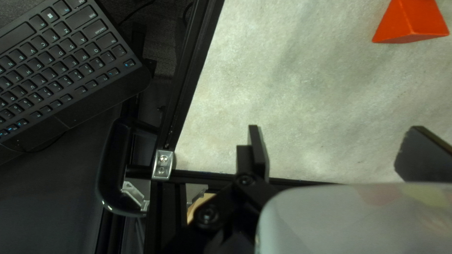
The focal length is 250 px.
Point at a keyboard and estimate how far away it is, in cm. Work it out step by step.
Position in the image: (68, 56)
Endpoints: (25, 13), (81, 121)
Span in the image = sqrt((81 - 25)^2 + (121 - 13)^2) = 122 px
Physical span: about 17.9 cm
Distance from the camera = focal length * physical span / span in the image = 250 * 17.9 / 122 = 36.7 cm
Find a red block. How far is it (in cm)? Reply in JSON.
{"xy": [413, 23], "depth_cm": 20.3}
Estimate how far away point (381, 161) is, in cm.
38.4
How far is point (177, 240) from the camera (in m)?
0.09
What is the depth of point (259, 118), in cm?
28.0
